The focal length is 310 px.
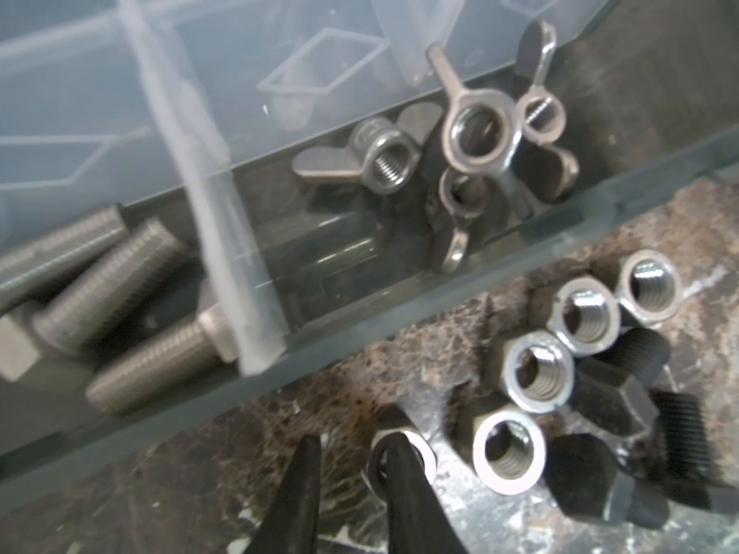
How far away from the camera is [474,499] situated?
10.8cm

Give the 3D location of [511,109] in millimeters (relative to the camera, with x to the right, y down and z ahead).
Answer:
(35, -39, 78)

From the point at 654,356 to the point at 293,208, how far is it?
5.03 inches

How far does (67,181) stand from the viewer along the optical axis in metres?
0.08

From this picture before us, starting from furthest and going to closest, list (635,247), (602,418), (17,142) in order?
(635,247), (602,418), (17,142)

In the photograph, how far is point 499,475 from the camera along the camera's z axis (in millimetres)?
99

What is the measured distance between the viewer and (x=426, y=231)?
4.50 inches

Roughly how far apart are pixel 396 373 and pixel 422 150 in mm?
70

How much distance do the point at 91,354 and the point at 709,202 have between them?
0.23m

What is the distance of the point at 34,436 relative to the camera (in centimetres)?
9.1

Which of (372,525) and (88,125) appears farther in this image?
(372,525)

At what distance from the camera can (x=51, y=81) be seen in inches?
2.12

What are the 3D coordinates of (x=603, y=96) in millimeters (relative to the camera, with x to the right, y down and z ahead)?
(91, -66, 127)

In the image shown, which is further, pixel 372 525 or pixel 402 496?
pixel 372 525

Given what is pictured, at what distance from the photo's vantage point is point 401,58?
0.299ft

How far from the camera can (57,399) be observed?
93 mm

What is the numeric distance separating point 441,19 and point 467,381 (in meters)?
0.10

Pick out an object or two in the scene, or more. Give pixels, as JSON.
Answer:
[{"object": "hex nut", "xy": [423, 456]}]
